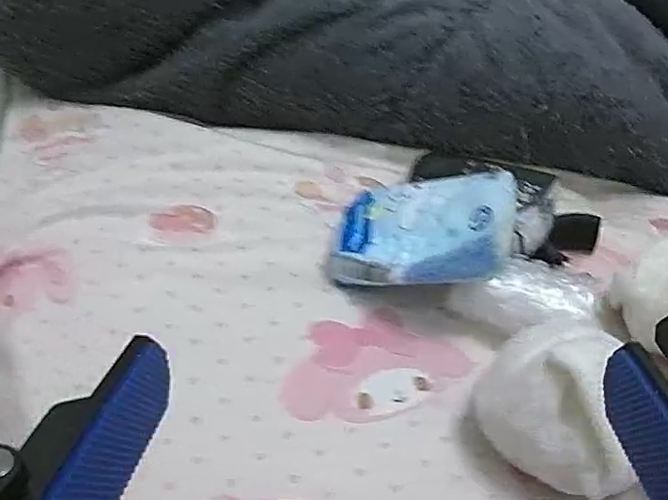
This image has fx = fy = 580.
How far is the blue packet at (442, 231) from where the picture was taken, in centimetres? I'd estimate 22.7 centimetres.
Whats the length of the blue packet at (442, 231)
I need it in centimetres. Maybe 7.5 centimetres.
